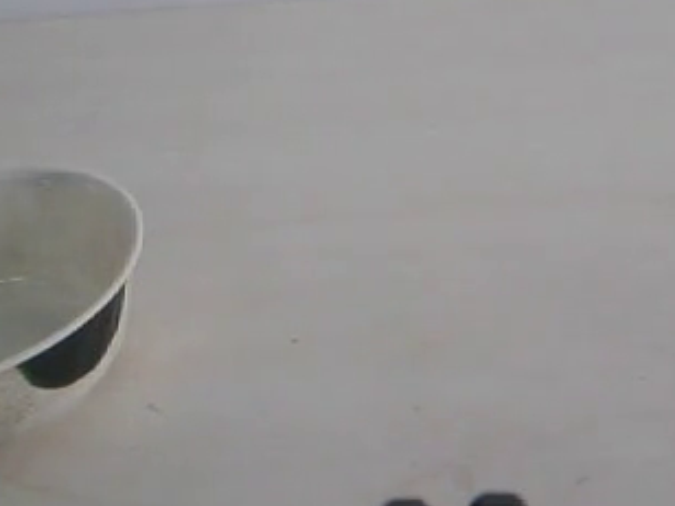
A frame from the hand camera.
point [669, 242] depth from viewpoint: 17 inches
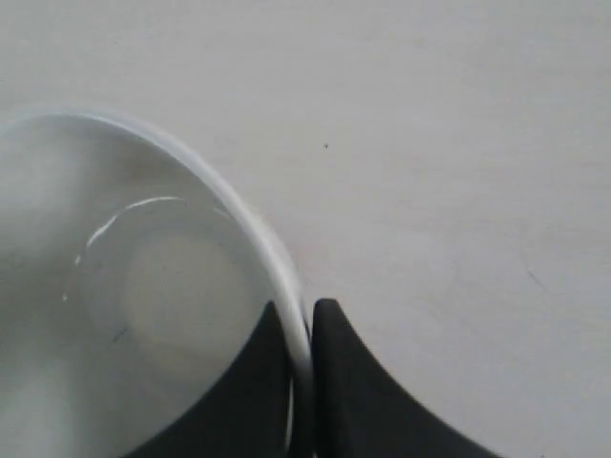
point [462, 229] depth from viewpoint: 10 inches
